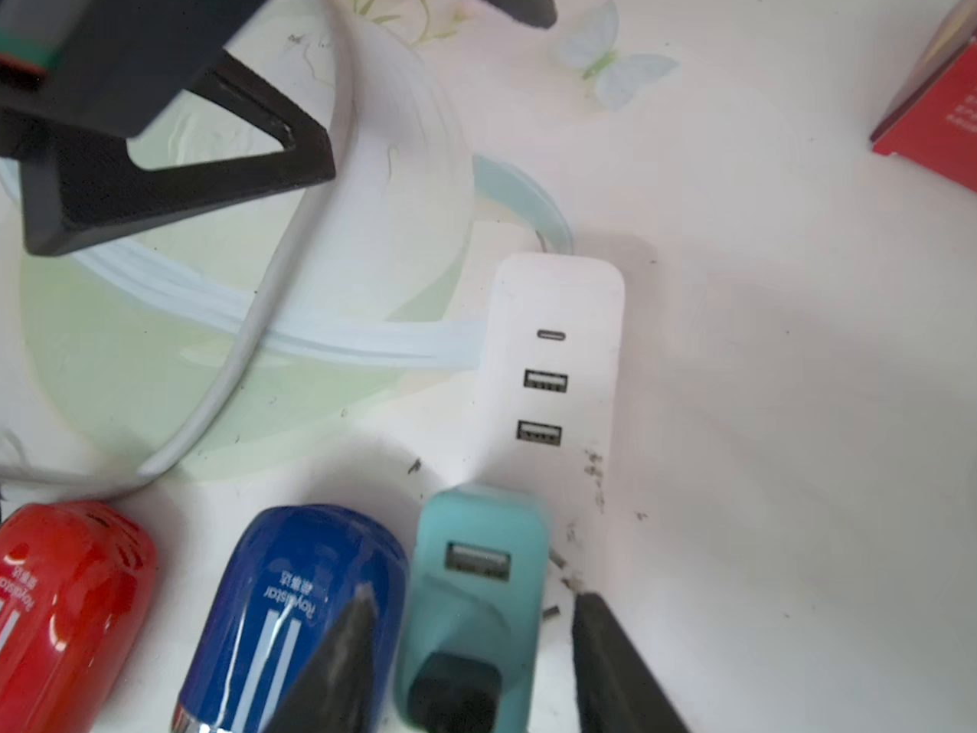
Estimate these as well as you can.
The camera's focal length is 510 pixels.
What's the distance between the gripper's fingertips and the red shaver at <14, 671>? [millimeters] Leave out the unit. 148
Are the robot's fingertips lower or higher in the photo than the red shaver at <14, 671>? higher
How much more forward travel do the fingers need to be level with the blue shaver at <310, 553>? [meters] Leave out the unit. 0.041
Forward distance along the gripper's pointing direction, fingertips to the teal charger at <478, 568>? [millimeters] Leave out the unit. 8
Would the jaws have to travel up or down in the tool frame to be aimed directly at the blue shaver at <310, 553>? down
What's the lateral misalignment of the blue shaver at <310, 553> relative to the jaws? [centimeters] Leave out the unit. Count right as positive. -4.7
